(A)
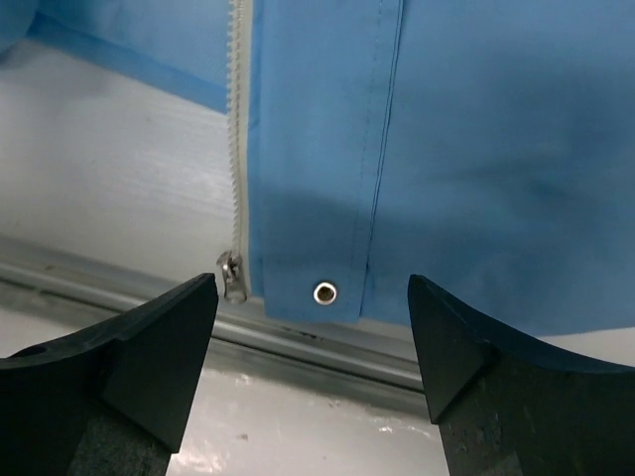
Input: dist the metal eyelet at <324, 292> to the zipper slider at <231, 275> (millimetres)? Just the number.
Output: 45
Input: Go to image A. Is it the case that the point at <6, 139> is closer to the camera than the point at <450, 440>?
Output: no
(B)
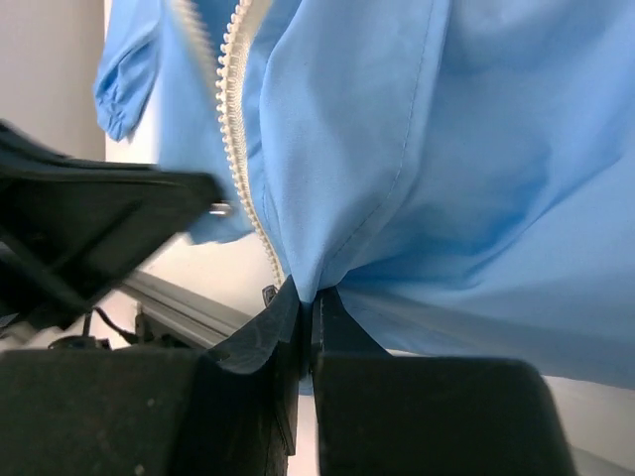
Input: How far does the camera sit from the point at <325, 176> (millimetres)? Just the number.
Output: 124
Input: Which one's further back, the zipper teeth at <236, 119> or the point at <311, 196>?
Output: zipper teeth at <236, 119>
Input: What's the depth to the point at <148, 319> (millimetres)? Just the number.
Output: 511
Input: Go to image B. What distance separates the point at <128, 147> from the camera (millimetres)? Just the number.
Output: 528
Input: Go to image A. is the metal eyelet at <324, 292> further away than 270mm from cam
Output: no
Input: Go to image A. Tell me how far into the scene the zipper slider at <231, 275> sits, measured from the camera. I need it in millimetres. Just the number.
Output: 182
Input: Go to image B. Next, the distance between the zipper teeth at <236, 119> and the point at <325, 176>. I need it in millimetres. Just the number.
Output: 64
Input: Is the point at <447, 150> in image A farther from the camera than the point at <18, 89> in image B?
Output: no
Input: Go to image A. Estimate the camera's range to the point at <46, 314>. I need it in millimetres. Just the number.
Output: 206
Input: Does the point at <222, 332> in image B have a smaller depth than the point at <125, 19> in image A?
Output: no
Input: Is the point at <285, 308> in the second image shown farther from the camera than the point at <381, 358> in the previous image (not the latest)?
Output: no
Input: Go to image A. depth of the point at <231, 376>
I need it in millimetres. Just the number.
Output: 206
